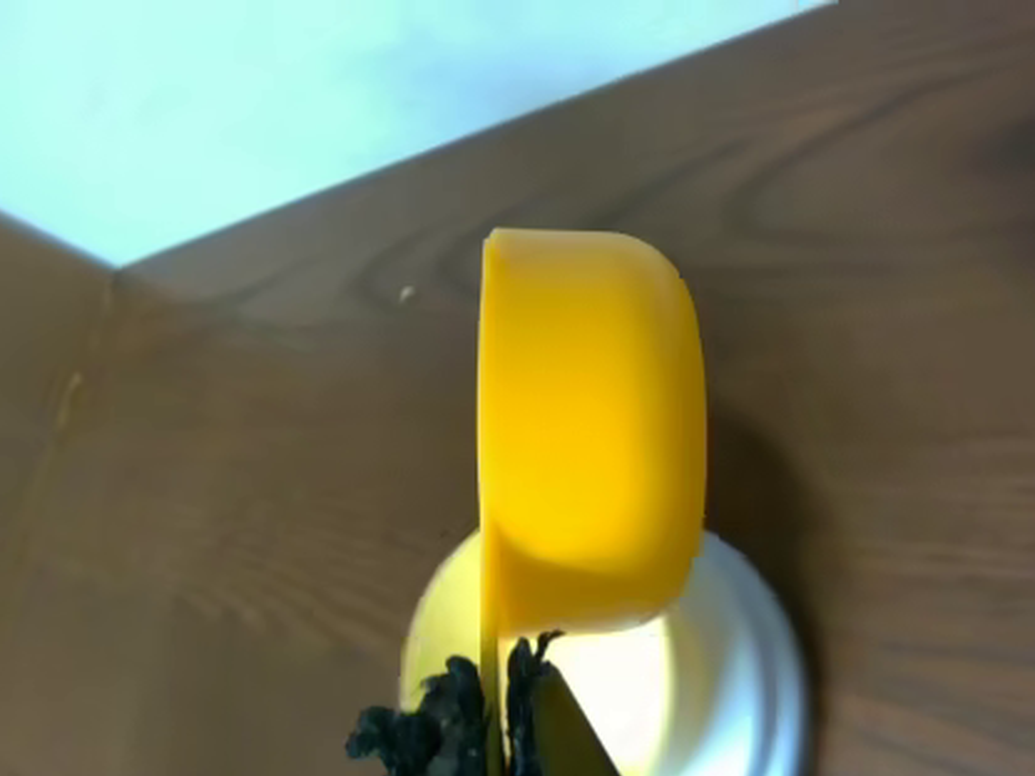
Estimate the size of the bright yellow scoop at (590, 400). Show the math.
Actual size ≈ 5.4 cm
Endpoints: (590, 235), (590, 628)
Size in pixels = 628 − 235 = 393 px
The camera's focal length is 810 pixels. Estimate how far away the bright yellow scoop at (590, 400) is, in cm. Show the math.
Depth = focal length × actual size ÷ size in pixels = 810 × 5.4 ÷ 393 = 11.1 cm
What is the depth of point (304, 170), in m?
0.646
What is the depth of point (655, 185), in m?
0.421
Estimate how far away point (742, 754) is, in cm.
26.8
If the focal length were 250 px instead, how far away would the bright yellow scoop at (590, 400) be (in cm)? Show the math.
Depth = focal length × actual size ÷ size in pixels = 250 × 5.4 ÷ 393 = 3.4 cm
